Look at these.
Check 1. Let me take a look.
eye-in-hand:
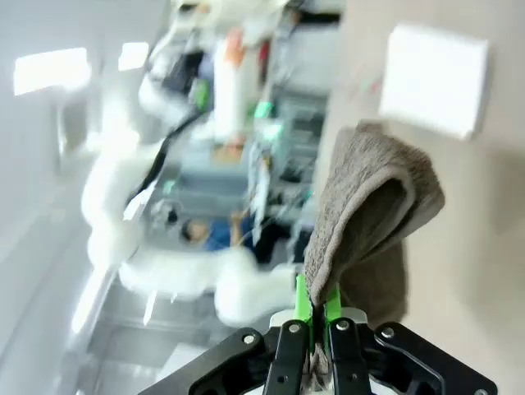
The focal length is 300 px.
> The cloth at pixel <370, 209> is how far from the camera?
It's 12.1 cm away.
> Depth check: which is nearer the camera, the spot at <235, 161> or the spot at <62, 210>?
The spot at <62, 210>, by the look of it.
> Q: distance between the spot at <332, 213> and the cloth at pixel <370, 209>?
About 1.7 cm.
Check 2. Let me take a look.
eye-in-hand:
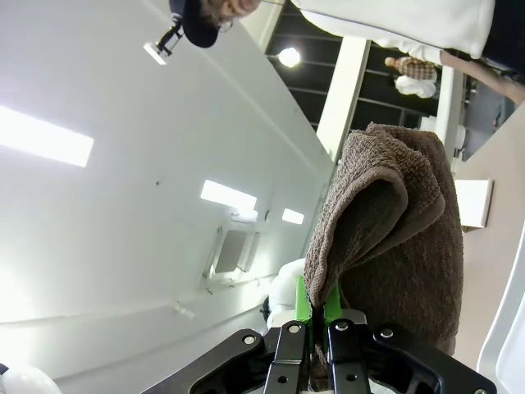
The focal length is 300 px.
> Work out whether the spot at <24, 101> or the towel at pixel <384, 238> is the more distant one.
I think the spot at <24, 101>.
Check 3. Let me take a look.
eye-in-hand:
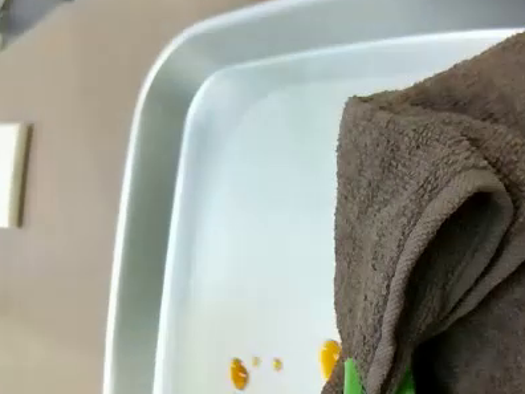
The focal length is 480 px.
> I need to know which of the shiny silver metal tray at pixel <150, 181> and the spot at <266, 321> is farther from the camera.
Probably the shiny silver metal tray at pixel <150, 181>.
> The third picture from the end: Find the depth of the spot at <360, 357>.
I'd say 8.2 cm.
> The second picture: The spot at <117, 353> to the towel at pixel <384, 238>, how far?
My estimate is 260.9 cm.
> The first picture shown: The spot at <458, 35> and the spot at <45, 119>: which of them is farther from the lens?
The farther one is the spot at <45, 119>.
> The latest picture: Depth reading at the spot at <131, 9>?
Its depth is about 34.0 cm.
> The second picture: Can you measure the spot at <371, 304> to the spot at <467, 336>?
roughly 43.8 cm
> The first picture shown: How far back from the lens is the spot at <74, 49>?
About 208.9 cm from the camera.
